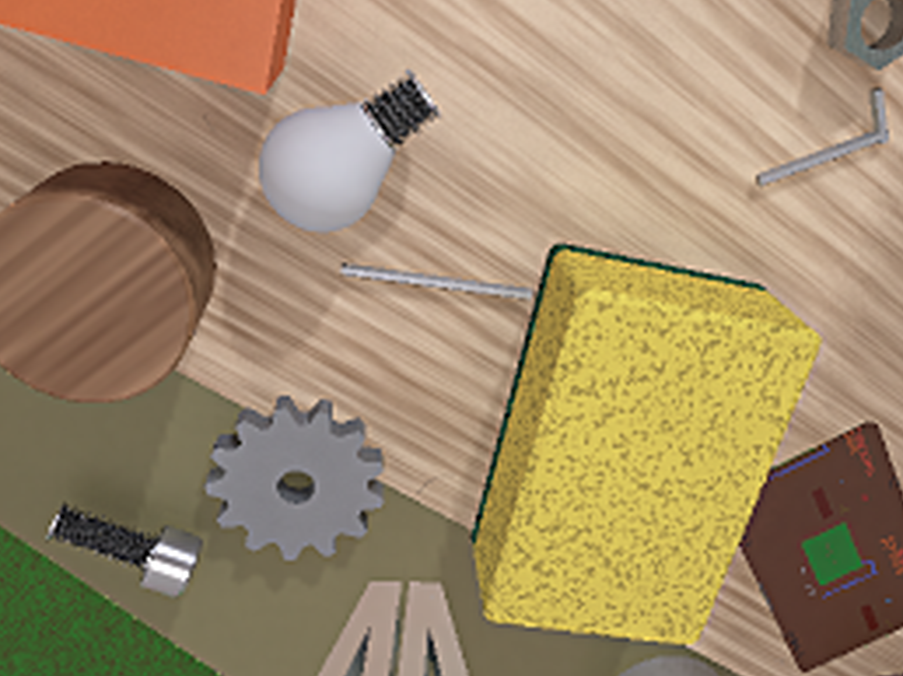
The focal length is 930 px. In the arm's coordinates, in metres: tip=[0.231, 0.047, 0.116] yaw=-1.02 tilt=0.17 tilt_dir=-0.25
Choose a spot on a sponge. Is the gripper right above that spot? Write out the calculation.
Sponge: at (635, 446)
Where the gripper would land: (386, 253)
Error right in the picture ~ 0.060 m
Error up in the picture ~ -0.040 m
Picture right, in the arm's axes = (cos(yaw), sin(yaw)) = (cos(-1.02), sin(-1.02)) = (0.523, -0.852)
Picture up, in the arm's axes = (-sin(yaw), cos(yaw)) = (0.852, 0.523)
Move = error right * picture right + error up * picture up = 0.060 * (0.523, -0.852) + (-0.040) * (0.852, 0.523) = (-0.003, -0.072) m
Target = tip + move = (0.231, 0.047) + (-0.003, -0.072) = (0.228, -0.025) m
Length of the move = sqrt((-0.003)**2 + (-0.072)**2) = 0.072 m
Lined up (within 0.02 m)? 0.072 >= 0.02, so no
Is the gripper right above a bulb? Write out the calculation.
Bulb: at (341, 155)
Where the gripper would land: (386, 253)
Error right in the picture ~ -0.009 m
Error up in the picture ~ 0.030 m
Picture right, in the arm's axes = (cos(yaw), sin(yaw)) = (cos(-1.02), sin(-1.02)) = (0.523, -0.852)
Picture up, in the arm's axes = (-sin(yaw), cos(yaw)) = (0.852, 0.523)
Move = error right * picture right + error up * picture up = -0.009 * (0.523, -0.852) + 0.030 * (0.852, 0.523) = (0.021, 0.023) m
Target = tip + move = (0.231, 0.047) + (0.021, 0.023) = (0.252, 0.070) m
Length of the move = sqrt(0.021**2 + 0.023**2) = 0.031 m
Lined up (within 0.02 m)? 0.031 >= 0.02, so no
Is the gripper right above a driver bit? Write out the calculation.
Driver bit: at (435, 281)
Where the gripper would land: (386, 253)
Error right in the picture ~ 0.013 m
Error up in the picture ~ -0.008 m
Picture right, in the arm's axes = (cos(yaw), sin(yaw)) = (cos(-1.02), sin(-1.02)) = (0.523, -0.852)
Picture up, in the arm's axes = (-sin(yaw), cos(yaw)) = (0.852, 0.523)
Move = error right * picture right + error up * picture up = 0.013 * (0.523, -0.852) + (-0.008) * (0.852, 0.523) = (0.000, -0.015) m
Target = tip + move = (0.231, 0.047) + (0.000, -0.015) = (0.231, 0.032) m
Length of the move = sqrt(0.000**2 + (-0.015)**2) = 0.015 m
Lined up (within 0.02 m)? 0.015 < 0.02, so yes
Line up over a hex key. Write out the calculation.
Hex key: at (838, 148)
Where the gripper would land: (386, 253)
Error right in the picture ~ 0.119 m
Error up in the picture ~ 0.026 m
Picture right, in the arm's axes = (cos(yaw), sin(yaw)) = (cos(-1.02), sin(-1.02)) = (0.523, -0.852)
Picture up, in the arm's axes = (-sin(yaw), cos(yaw)) = (0.852, 0.523)
Move = error right * picture right + error up * picture up = 0.119 * (0.523, -0.852) + 0.026 * (0.852, 0.523) = (0.084, -0.088) m
Target = tip + move = (0.231, 0.047) + (0.084, -0.088) = (0.315, -0.041) m
Length of the move = sqrt(0.084**2 + (-0.088)**2) = 0.122 m
Lined up before the move (within 0.02 m)? 0.122 >= 0.02, so no
